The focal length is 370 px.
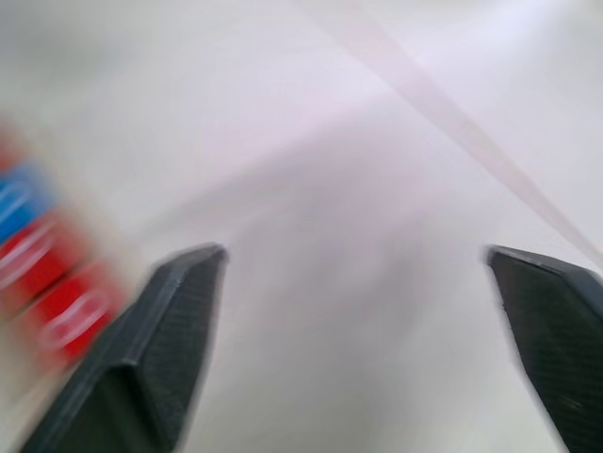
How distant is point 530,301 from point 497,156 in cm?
17.4

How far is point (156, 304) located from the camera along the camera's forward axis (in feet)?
0.21

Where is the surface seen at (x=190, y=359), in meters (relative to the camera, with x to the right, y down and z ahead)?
(-0.021, 0.026, 0.072)

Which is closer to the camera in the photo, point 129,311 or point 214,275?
point 129,311

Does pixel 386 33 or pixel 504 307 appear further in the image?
pixel 386 33

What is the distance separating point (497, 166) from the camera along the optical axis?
0.22m

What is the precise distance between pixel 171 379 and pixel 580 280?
7.6 centimetres

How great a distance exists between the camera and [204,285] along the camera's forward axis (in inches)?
3.27

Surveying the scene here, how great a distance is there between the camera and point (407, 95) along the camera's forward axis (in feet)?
0.78

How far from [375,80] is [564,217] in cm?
13.9

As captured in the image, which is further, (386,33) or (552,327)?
(386,33)

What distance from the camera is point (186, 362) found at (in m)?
0.07

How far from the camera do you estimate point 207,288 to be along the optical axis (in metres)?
0.09

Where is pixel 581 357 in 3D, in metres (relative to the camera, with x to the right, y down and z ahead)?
(0.050, 0.023, 0.064)

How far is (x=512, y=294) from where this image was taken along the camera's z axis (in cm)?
8.8

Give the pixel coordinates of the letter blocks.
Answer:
(41,264)

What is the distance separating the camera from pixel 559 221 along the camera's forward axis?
20.9cm

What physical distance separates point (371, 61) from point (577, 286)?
0.714 ft
